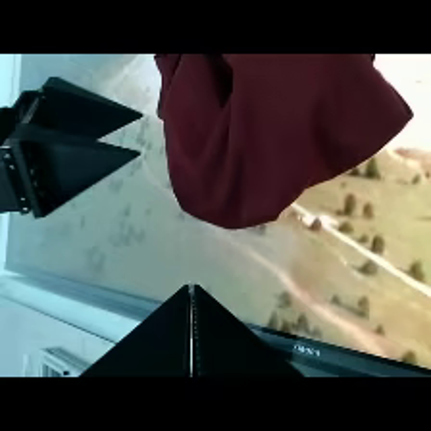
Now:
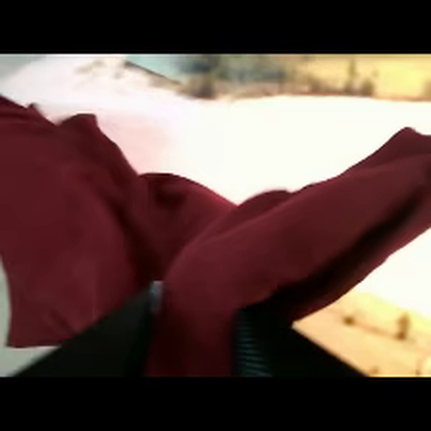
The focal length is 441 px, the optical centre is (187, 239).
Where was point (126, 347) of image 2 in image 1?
on the gripper
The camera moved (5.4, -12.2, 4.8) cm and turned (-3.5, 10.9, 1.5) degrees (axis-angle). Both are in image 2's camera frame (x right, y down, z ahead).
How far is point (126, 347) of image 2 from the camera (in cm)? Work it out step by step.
Match in image 1: it moves with the camera, so can't triangulate
Estimated depth ≈ 13.7 cm
